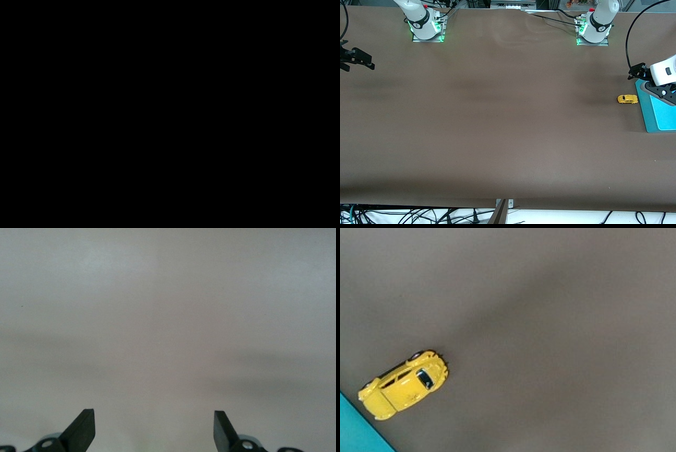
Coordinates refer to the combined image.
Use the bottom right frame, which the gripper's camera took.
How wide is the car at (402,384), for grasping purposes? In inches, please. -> My estimate is 1.9 inches.
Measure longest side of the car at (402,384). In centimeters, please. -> I'd guess 10.2 centimeters.
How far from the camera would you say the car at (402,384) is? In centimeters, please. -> Close to 47.0 centimeters.
